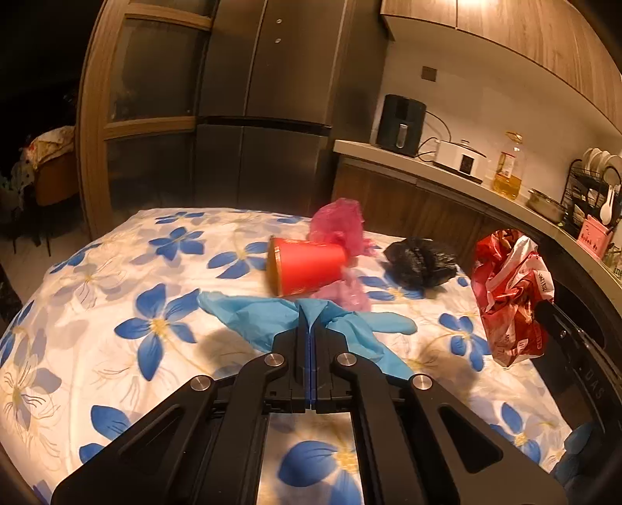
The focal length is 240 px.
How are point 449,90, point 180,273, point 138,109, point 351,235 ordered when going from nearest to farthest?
point 180,273 → point 351,235 → point 138,109 → point 449,90

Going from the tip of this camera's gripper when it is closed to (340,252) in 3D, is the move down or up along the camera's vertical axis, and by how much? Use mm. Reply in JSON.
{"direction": "up", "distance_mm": 37}

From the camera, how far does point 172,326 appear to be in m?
0.193

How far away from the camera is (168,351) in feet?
0.557

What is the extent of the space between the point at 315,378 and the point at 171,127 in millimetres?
1278

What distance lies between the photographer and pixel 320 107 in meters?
0.718

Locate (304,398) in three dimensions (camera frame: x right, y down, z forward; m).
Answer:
(-0.001, 0.045, 0.066)

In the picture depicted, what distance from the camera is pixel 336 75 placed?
0.665 metres

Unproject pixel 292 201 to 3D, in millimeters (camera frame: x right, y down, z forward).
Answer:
(-65, -208, 920)

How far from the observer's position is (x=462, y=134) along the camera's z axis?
1.031m

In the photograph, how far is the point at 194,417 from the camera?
49 mm

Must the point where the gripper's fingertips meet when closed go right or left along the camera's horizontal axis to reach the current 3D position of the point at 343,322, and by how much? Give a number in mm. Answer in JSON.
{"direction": "right", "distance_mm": 18}

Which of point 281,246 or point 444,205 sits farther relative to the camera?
point 444,205

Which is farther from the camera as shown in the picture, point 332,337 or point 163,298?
point 163,298

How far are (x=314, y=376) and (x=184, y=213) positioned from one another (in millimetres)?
476

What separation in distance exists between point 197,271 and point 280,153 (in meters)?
0.711

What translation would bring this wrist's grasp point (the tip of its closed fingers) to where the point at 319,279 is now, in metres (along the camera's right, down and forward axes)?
(0.011, -0.008, 0.132)

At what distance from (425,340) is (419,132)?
112.8 cm

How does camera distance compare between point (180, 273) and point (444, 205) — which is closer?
point (180, 273)

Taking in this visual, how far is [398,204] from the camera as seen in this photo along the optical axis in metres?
0.867

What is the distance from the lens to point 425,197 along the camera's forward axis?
80.6 centimetres

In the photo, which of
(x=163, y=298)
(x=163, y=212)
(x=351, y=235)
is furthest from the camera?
(x=163, y=212)

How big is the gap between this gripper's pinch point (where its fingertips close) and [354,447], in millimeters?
118

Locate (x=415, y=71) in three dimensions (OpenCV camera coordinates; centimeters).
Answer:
(61.9, -106.6, 99.4)

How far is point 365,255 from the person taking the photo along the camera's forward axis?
40.3 cm

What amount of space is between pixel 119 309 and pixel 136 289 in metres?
0.036

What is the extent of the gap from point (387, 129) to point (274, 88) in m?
0.572
